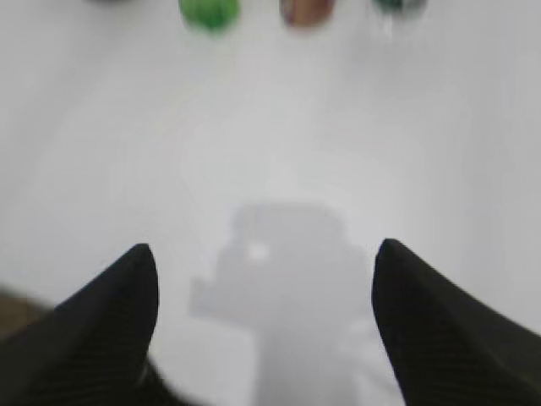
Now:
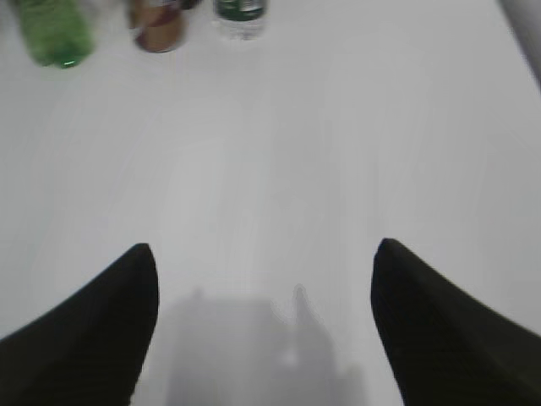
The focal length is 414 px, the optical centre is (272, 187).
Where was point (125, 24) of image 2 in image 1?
out of view
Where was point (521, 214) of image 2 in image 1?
out of view
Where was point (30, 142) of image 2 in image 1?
[175, 112]
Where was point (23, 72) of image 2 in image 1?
[174, 31]
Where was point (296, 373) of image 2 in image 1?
out of view
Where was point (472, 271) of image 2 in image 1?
out of view
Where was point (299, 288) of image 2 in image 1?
hidden
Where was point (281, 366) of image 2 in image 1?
out of view
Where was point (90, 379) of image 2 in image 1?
on the gripper
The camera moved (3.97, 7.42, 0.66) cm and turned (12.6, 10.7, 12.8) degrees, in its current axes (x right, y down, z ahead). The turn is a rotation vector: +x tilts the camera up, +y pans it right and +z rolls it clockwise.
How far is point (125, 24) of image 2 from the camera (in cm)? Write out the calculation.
Same point in image 1: out of view, so can't triangulate
Estimated depth ≈ 41.4 cm
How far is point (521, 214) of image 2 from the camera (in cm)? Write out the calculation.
Same point in image 1: out of view, so can't triangulate
Estimated depth ≈ 30.7 cm
